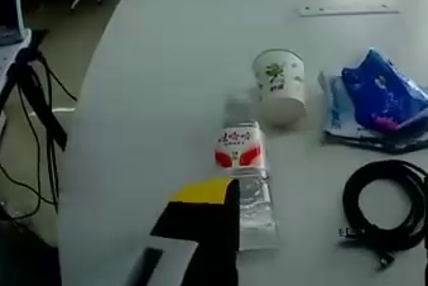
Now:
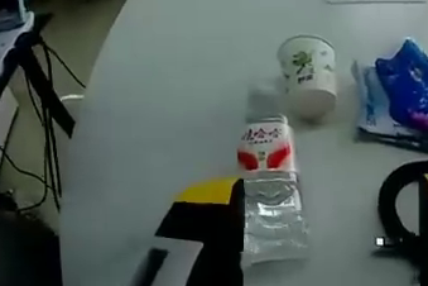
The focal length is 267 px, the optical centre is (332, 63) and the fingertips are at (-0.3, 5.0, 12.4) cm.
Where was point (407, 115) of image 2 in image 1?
[370, 119]
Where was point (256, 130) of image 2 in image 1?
[231, 134]
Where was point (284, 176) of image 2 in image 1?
[255, 173]
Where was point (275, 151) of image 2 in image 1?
[247, 151]
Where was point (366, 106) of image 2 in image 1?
[332, 112]
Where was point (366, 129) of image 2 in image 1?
[331, 132]
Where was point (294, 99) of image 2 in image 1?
[266, 106]
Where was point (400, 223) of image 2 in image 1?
[363, 216]
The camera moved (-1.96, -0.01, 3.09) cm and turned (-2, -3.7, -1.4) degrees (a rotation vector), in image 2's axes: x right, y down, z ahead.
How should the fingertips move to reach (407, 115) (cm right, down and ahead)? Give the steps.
In image 1: (370, 119)
Lens distortion: too large to triangulate
Estimated depth ≈ 30.3 cm
Right of the camera ≈ 8.9 cm
Down from the camera ≈ 6.1 cm
From the fingertips = (right, down, depth) - fingertips = (8.9, 6.1, 30.3) - (-0.3, 5.0, 12.4) = (9.2, 1.1, 17.9) cm
Between the fingers? no
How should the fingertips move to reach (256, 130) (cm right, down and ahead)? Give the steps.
In image 1: (231, 134)
Lens distortion: too large to triangulate
Estimated depth ≈ 21.1 cm
Right of the camera ≈ -6.3 cm
Down from the camera ≈ 5.6 cm
From the fingertips = (right, down, depth) - fingertips = (-6.3, 5.6, 21.1) - (-0.3, 5.0, 12.4) = (-6.0, 0.6, 8.7) cm
Between the fingers? no
